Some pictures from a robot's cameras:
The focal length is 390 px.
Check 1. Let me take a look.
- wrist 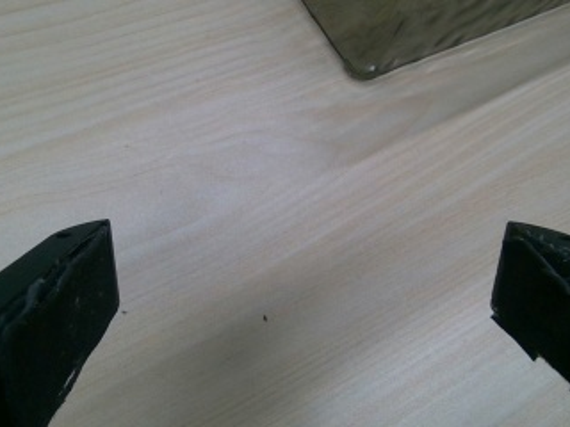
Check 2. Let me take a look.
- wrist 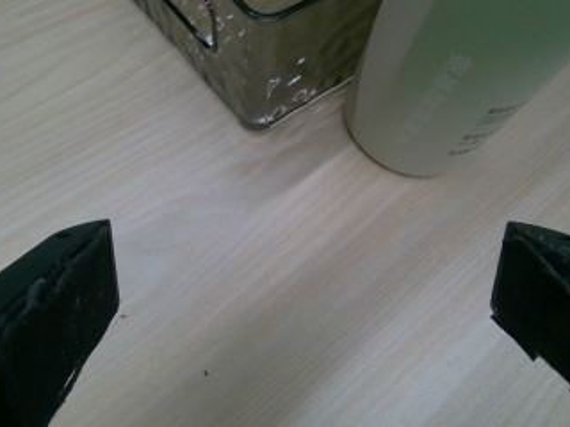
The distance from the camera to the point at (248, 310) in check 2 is 18 centimetres.
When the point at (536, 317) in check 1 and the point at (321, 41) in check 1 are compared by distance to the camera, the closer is the point at (536, 317) in check 1.
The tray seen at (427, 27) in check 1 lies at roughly 18 centimetres from the camera.
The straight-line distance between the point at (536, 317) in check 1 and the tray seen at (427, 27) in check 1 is 16 centimetres.
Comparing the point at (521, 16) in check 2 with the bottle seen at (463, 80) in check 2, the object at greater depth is the bottle seen at (463, 80) in check 2.
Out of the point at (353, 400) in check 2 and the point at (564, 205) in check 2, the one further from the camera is the point at (564, 205) in check 2.
